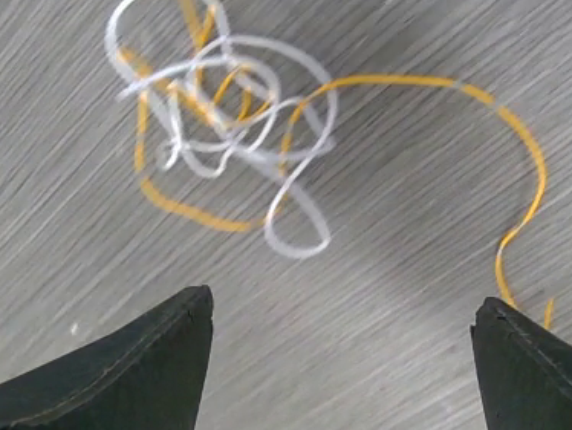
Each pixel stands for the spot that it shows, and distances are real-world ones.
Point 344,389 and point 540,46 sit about 6 inches from each other.
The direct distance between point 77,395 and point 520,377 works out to 3 inches.
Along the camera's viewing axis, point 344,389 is 9 inches out.
